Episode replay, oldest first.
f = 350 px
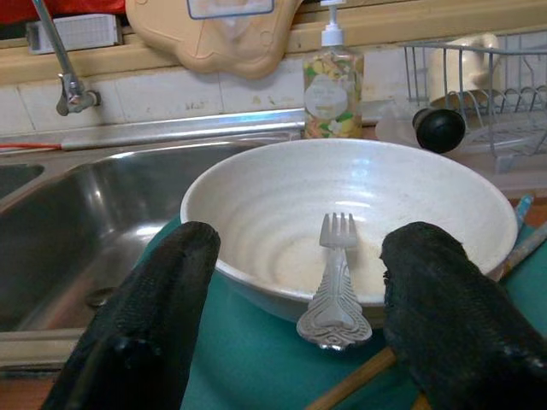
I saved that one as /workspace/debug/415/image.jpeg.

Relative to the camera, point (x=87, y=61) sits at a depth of 23.3 in.
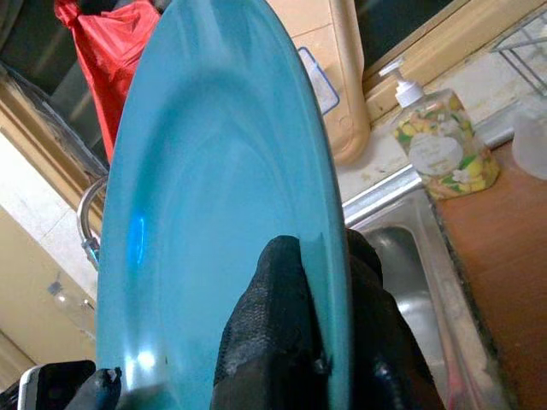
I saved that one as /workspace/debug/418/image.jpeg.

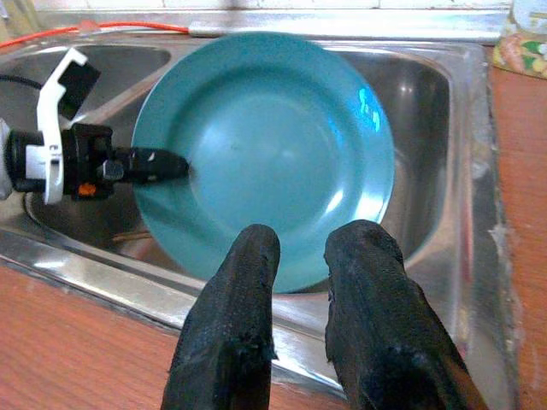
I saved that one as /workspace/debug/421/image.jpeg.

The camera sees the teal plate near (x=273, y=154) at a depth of 11.9 in.
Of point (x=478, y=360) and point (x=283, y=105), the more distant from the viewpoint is point (x=283, y=105).
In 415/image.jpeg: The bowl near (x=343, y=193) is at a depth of 9.8 in.
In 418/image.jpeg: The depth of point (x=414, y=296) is 19.8 in.
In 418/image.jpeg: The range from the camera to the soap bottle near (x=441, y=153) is 15.6 in.
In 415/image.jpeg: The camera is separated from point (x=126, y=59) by 23.0 in.
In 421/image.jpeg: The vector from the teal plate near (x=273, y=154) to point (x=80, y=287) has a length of 7.0 in.
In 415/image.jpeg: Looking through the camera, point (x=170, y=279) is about 2.8 in away.
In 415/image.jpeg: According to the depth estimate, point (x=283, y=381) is 6.0 in from the camera.
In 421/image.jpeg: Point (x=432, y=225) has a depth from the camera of 8.4 in.
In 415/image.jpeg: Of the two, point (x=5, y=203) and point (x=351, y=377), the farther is point (x=5, y=203).
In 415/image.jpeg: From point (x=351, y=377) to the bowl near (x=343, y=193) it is 5.5 in.
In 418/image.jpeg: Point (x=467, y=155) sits 15.3 in from the camera.
